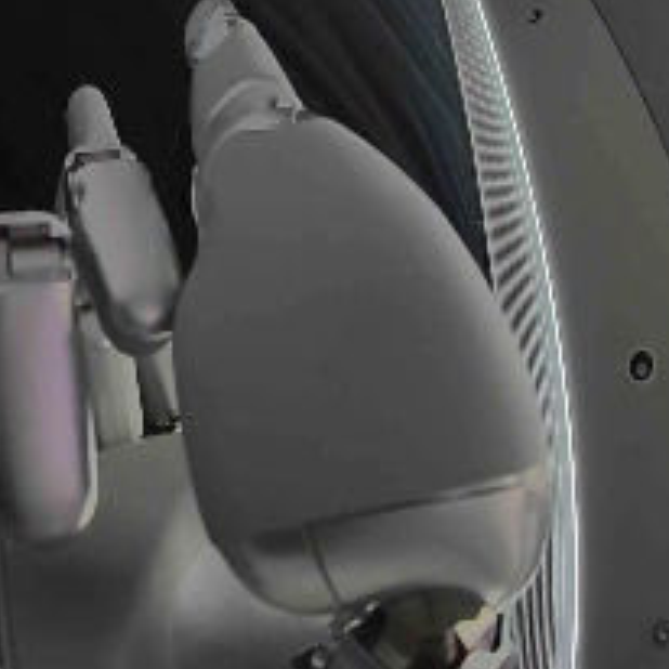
<question>how far away is the spot at pixel (586, 313) from the camera in this shot
I need it in meters. Use a full sentence.</question>
<answer>Looking through the camera, the spot at pixel (586, 313) is about 1.53 m away.</answer>
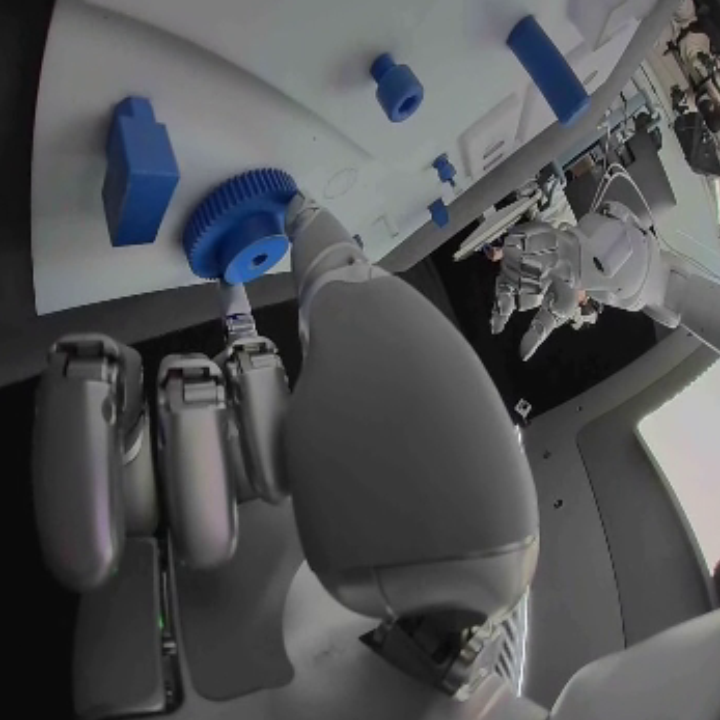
<question>how far away is the spot at pixel (337, 189) from the camera in this shot
I need it in meters. Use a full sentence.</question>
<answer>Looking through the camera, the spot at pixel (337, 189) is about 0.15 m away.</answer>
